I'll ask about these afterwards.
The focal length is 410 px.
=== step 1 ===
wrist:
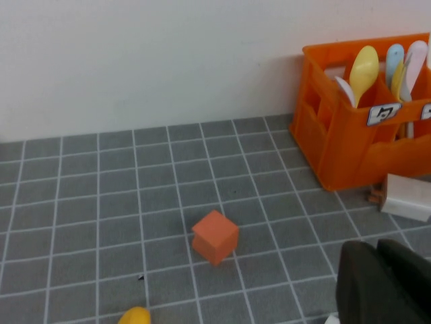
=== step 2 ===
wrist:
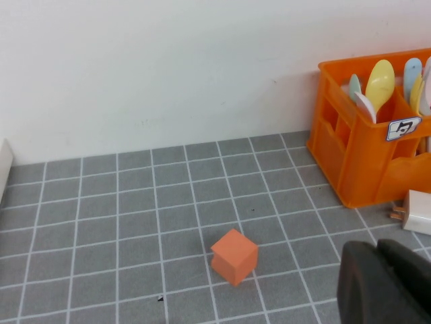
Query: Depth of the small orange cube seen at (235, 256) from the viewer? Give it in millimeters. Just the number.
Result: 427
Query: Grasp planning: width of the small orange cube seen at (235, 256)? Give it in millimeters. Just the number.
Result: 52
